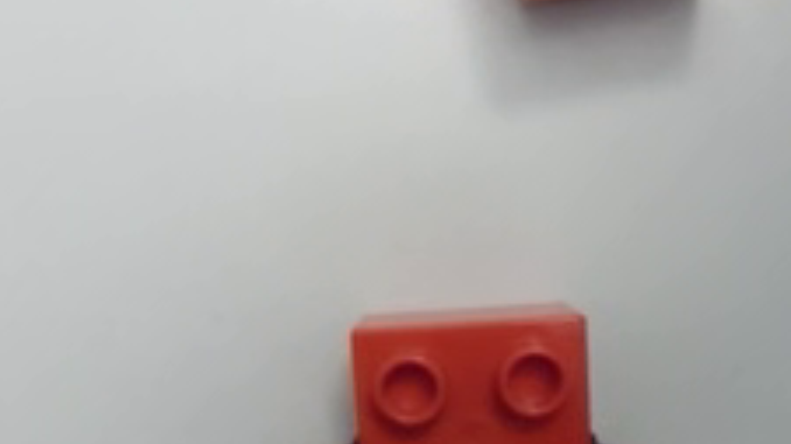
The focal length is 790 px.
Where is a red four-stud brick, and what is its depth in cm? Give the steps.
Pixel: (477, 424)
Edge pixels: (353, 434), (591, 422)
Span in pixels = sqrt((591 - 353)**2 + (434 - 422)**2) = 238 px
Actual span ~ 3.2 cm
Distance = focal length * actual span / span in pixels = 790 * 3.2 / 238 = 10.6 cm
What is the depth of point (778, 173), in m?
0.124
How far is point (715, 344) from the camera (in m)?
0.124
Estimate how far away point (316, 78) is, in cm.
12.1
